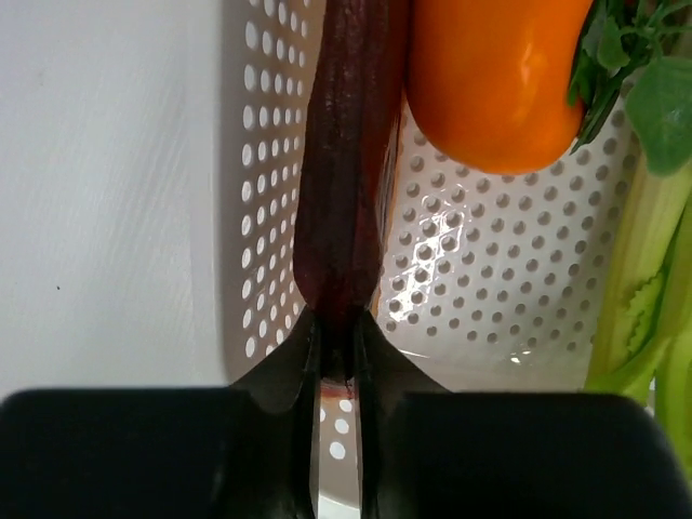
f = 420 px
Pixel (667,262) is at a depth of 172 millimeters.
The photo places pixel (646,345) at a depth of 173 millimeters.
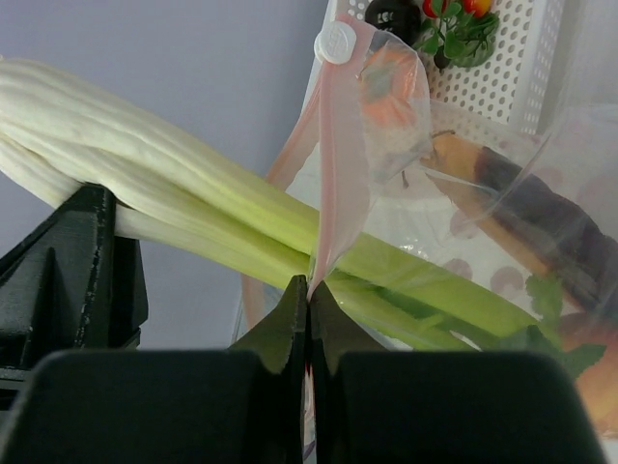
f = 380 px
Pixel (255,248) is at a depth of 163 millimeters.
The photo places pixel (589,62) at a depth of 310 millimeters.
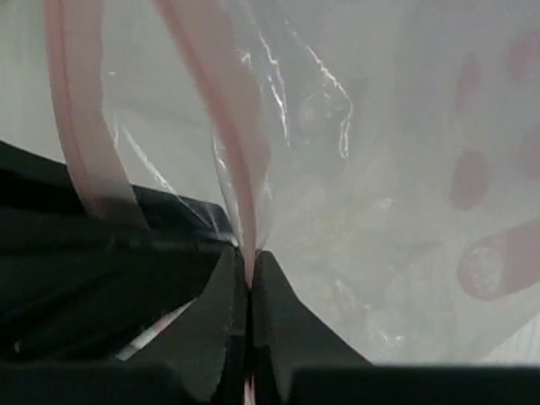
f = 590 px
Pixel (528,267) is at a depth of 323 millimeters.
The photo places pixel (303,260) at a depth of 378 millimeters.
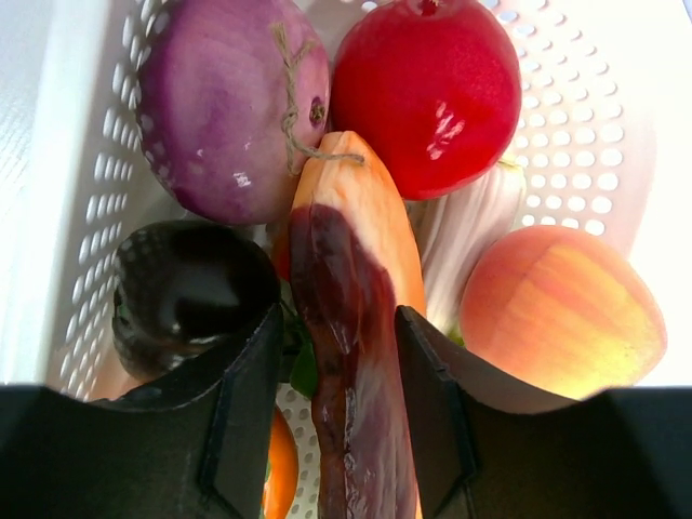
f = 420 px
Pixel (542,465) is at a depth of 50 millimeters.
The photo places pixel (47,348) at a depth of 103 millimeters.
